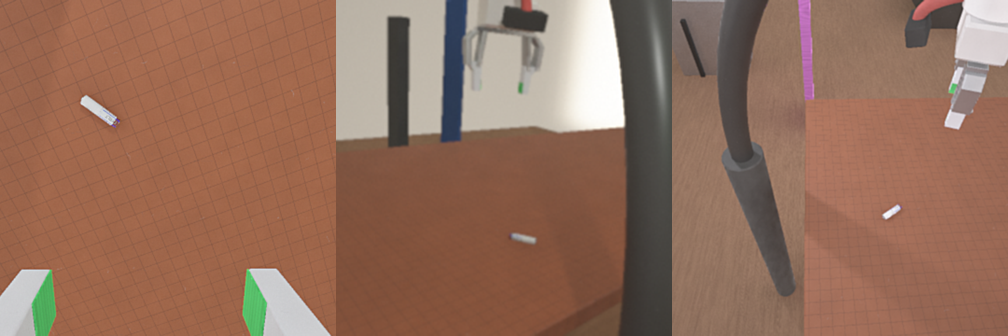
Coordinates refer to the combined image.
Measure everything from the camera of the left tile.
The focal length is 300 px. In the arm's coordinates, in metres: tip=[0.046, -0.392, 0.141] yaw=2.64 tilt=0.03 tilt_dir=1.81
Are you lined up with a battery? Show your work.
Battery: at (100, 111)
Where the gripper would land: (145, 145)
Offset right in the picture ~ -0.046 m
Offset up in the picture ~ 0.039 m
Picture right, in the arm's axes = (cos(yaw), sin(yaw)) = (cos(2.64), sin(2.64)) = (-0.877, 0.481)
Picture up, in the arm's axes = (-sin(yaw), cos(yaw)) = (-0.481, -0.877)
Move = offset right * picture right + offset up * picture up = -0.046 * (-0.877, 0.481) + 0.039 * (-0.481, -0.877) = (0.022, -0.056) m
Goal = tip + move = (0.046, -0.392) + (0.022, -0.056) = (0.068, -0.448) m
Distance to move = sqrt(0.022**2 + (-0.056)**2) = 0.060 m
Lined up (within 0.02 m)? 0.060 >= 0.02, so no
